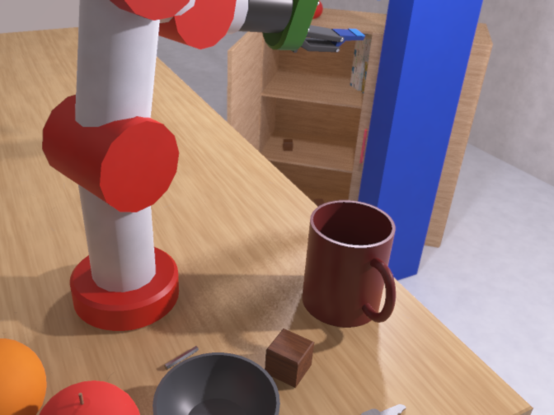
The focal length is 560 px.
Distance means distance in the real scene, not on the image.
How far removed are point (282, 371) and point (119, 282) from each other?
7.26 inches

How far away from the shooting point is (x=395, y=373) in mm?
544

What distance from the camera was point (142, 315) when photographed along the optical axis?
561 millimetres

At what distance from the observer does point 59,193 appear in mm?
787

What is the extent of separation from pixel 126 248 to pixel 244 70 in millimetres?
1469

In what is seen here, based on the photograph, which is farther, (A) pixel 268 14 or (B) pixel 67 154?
(A) pixel 268 14

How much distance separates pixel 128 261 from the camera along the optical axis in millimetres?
550

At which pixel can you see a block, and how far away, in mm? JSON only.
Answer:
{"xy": [288, 357], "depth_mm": 508}

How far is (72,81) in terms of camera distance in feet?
3.817

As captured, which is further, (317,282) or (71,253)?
(71,253)

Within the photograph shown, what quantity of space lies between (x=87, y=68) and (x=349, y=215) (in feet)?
1.014

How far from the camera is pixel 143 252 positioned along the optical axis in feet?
1.831

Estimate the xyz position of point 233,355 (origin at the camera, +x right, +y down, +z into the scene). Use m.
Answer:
(-0.039, 0.133, 0.503)

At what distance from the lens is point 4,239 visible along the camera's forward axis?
27.09 inches

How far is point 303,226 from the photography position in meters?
0.750

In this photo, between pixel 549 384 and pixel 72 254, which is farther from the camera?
pixel 549 384

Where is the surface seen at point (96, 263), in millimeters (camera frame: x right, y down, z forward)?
(-180, 56, 555)

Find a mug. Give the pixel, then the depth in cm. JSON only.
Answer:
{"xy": [349, 268], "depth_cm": 55.2}

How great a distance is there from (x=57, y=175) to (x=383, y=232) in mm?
503
